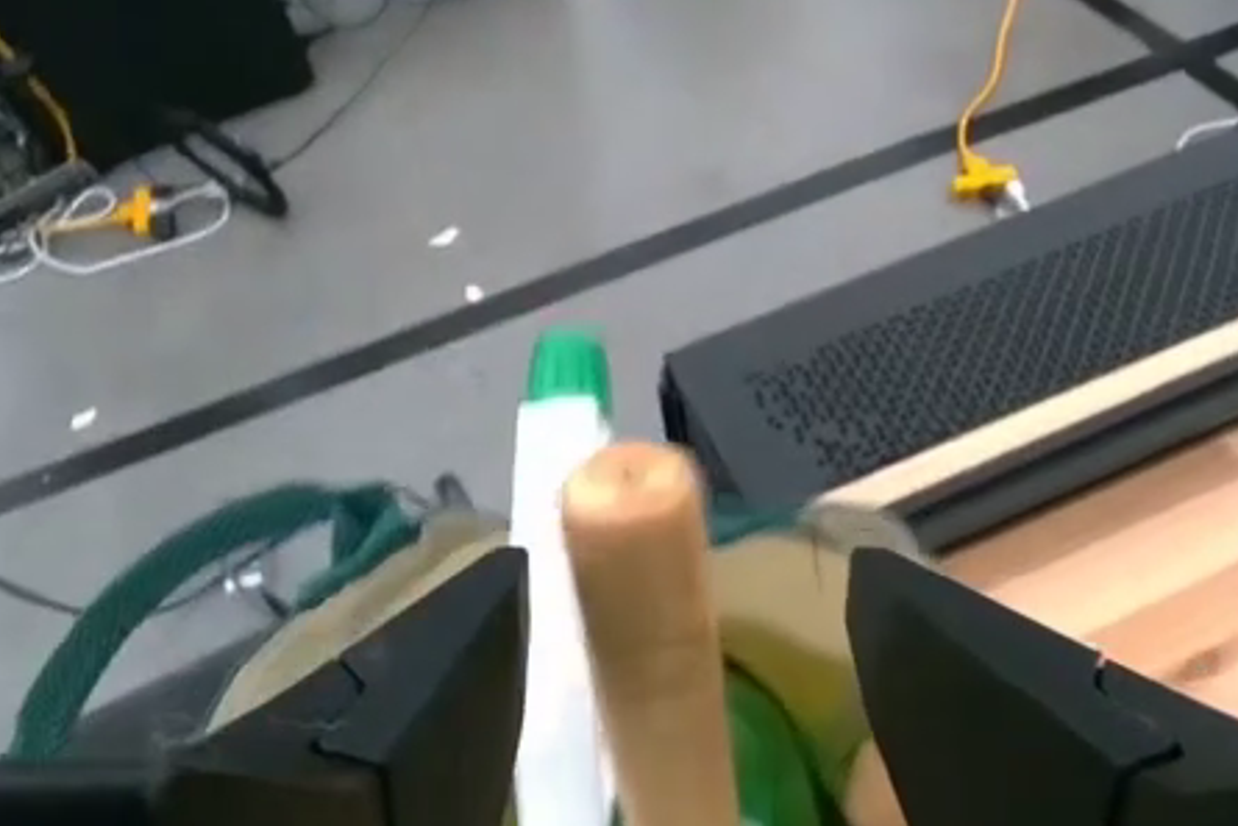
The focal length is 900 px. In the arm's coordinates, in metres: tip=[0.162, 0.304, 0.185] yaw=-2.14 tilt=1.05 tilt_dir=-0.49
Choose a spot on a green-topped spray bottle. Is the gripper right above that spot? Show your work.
Green-topped spray bottle: at (566, 404)
Spot straight below the gripper: (697, 595)
Gap right in the image ≈ -0.021 m
Gap up in the image ≈ 0.052 m
Image right, in the arm's axes = (cos(yaw), sin(yaw)) = (cos(-2.14), sin(-2.14)) = (-0.539, -0.842)
Image up, in the arm's axes = (-sin(yaw), cos(yaw)) = (0.842, -0.539)
Move = gap right * image right + gap up * image up = -0.021 * (-0.539, -0.842) + 0.052 * (0.842, -0.539) = (0.055, -0.010) m
Target = tip + move = (0.162, 0.304) + (0.055, -0.010) = (0.217, 0.294) m
Distance to move = sqrt(0.055^2 + (-0.010)^2) = 0.056 m
Lined up (within 0.02 m)? 0.056 >= 0.02, so no
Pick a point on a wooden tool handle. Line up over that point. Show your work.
Wooden tool handle: at (635, 657)
Spot straight below the gripper: (697, 595)
Gap right in the image ≈ -0.007 m
Gap up in the image ≈ -0.007 m
Image right, in the arm's axes = (cos(yaw), sin(yaw)) = (cos(-2.14), sin(-2.14)) = (-0.539, -0.842)
Image up, in the arm's axes = (-sin(yaw), cos(yaw)) = (0.842, -0.539)
Move = gap right * image right + gap up * image up = -0.007 * (-0.539, -0.842) + (-0.007) * (0.842, -0.539) = (-0.002, 0.010) m
Target = tip + move = (0.162, 0.304) + (-0.002, 0.010) = (0.160, 0.314) m
Distance to move = sqrt((-0.002)^2 + 0.010^2) = 0.010 m
Lined up before the move (within 0.02 m)? 0.010 < 0.02, so yes
